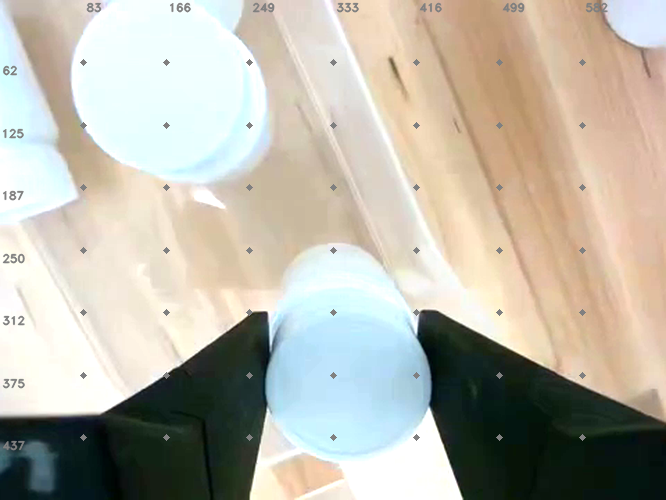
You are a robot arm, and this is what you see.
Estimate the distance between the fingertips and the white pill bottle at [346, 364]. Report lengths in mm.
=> 18
